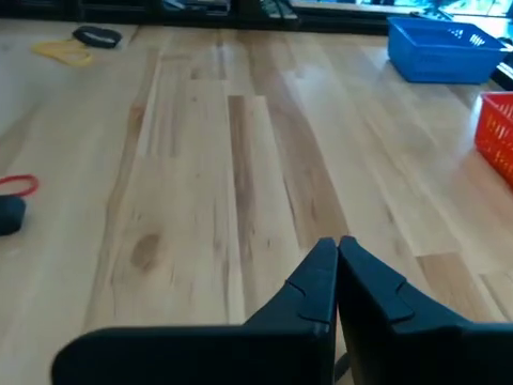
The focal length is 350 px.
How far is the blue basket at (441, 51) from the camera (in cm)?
48.3
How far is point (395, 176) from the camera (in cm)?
33.8
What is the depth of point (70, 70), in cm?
41.4
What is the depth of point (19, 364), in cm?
18.4
